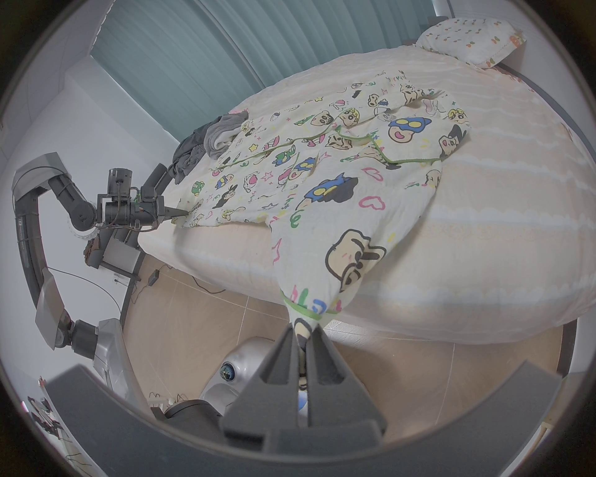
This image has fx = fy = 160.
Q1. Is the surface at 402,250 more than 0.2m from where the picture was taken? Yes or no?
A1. no

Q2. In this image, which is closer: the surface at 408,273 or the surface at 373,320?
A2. surface at 408,273

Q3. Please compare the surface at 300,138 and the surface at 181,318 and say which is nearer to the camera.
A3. surface at 300,138

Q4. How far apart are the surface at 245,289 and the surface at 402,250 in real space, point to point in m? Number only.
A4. 0.249

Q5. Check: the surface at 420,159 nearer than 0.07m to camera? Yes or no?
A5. no

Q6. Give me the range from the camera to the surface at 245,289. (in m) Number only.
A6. 0.271

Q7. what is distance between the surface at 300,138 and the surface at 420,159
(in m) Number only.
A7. 0.213

